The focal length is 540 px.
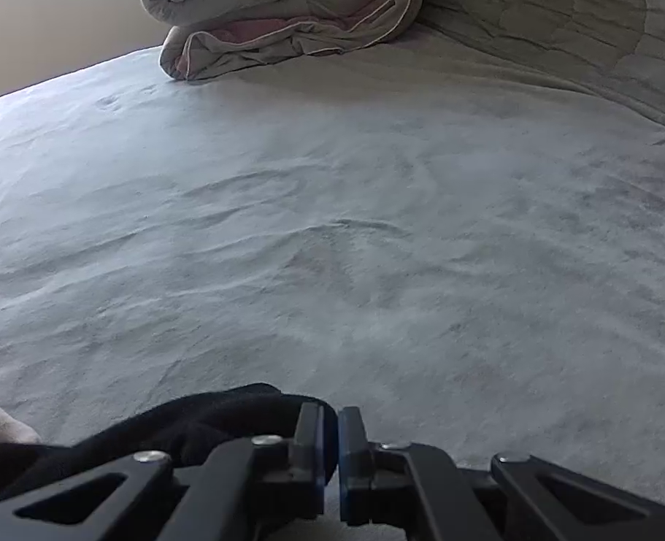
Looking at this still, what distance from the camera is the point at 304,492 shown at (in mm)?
93

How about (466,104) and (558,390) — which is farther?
(466,104)

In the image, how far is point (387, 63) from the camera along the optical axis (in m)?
0.77

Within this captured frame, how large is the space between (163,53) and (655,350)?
929 millimetres

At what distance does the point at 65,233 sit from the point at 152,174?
0.12 metres

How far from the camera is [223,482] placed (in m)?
0.08

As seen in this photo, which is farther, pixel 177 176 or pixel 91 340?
pixel 177 176

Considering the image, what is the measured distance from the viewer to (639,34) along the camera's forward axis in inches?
20.14

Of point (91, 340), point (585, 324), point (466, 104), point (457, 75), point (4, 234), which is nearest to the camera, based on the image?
point (585, 324)

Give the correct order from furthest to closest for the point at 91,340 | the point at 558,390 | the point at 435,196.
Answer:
the point at 435,196 → the point at 91,340 → the point at 558,390

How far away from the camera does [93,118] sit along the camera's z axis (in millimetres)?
800

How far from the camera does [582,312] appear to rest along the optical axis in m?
0.29

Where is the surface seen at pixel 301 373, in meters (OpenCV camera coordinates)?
(-0.017, 0.056, 0.293)

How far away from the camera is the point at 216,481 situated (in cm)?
8.1

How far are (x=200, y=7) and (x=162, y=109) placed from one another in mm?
227

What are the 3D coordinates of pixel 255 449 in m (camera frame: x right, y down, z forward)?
(-0.015, 0.034, 0.098)

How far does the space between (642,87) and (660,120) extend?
57 millimetres

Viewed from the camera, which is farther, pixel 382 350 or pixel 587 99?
pixel 587 99

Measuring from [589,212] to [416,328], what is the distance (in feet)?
0.57

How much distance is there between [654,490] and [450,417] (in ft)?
0.35

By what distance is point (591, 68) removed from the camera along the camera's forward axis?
0.56 meters

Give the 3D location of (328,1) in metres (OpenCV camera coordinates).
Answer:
(-0.006, -0.474, 0.876)

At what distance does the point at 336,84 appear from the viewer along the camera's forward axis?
71.3 cm
